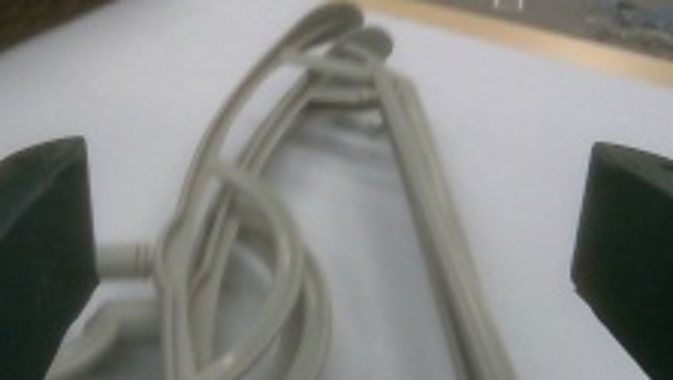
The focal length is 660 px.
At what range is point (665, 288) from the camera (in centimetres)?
9.5

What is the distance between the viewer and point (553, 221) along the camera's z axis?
323 millimetres

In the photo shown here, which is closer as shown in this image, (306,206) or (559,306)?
(559,306)

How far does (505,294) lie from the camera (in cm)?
28.4

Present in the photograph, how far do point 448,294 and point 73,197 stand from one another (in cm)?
17.1

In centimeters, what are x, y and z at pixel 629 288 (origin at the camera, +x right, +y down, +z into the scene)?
(4.2, 1.4, 10.2)

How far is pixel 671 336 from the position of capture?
9.4cm

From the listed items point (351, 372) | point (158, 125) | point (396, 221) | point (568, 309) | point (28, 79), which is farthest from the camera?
point (28, 79)

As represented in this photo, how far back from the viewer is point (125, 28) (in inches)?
18.21

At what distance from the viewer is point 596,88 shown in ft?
1.425

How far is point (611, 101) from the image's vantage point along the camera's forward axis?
0.423m

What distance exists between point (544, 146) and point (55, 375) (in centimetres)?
27.5

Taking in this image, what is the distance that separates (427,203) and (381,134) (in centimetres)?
10.7

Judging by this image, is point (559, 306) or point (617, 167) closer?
point (617, 167)

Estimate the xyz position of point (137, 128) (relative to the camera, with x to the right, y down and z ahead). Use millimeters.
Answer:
(-113, -35, 361)

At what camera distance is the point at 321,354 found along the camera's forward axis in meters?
0.231

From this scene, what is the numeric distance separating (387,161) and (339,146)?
0.091ft
